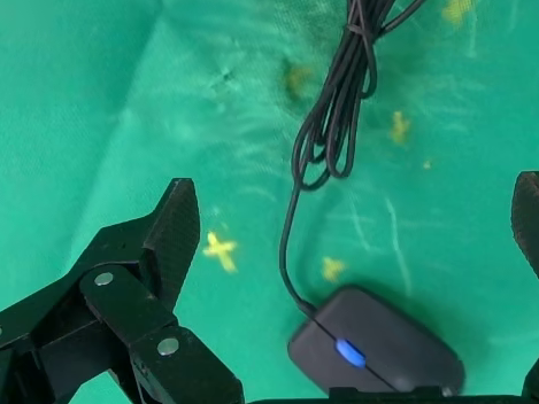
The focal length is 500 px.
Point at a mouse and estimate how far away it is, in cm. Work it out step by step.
Pixel: (375, 341)
Edge pixels: (292, 337), (443, 341)
Size in the image = √((443 − 292)² + (341 − 337)²) = 151 px
True size ≈ 7.8 cm
Depth = focal length × true size / size in the image = 500 × 7.8 / 151 = 25.8 cm
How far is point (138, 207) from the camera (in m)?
0.19
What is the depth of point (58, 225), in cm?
18.8
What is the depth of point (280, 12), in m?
0.18
